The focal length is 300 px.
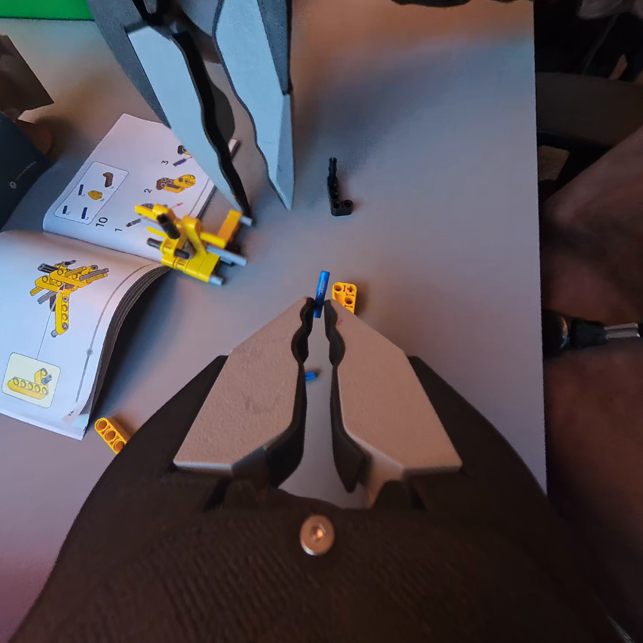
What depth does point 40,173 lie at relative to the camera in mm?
229

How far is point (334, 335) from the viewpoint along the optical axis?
10.6 cm

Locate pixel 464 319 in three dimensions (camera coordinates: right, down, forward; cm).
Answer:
(9.2, 0.0, 19.1)

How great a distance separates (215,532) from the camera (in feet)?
0.160

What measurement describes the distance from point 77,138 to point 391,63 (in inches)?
10.98

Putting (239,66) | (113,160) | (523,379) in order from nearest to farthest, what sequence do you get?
(239,66) → (523,379) → (113,160)

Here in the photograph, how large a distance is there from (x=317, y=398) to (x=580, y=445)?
0.147 m

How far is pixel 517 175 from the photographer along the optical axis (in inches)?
9.16

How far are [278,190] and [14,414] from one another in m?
0.203

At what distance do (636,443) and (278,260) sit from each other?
0.720 ft

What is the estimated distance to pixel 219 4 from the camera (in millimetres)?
138

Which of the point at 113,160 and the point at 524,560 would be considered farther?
the point at 113,160

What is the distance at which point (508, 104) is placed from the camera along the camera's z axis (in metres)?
0.260

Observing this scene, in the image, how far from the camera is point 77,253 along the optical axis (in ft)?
0.608

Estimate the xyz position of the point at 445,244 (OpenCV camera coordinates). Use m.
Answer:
(0.087, -0.053, 0.211)

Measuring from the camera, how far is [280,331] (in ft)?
0.349

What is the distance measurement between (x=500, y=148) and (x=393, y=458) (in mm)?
276

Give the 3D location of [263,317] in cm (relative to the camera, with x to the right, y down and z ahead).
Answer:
(-3.8, -0.2, 19.2)

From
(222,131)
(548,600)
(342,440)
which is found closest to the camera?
(548,600)

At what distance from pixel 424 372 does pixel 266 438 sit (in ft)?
0.165

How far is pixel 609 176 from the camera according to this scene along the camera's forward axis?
0.648ft

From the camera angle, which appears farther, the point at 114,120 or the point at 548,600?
the point at 114,120

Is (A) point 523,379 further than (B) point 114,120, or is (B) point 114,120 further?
(B) point 114,120
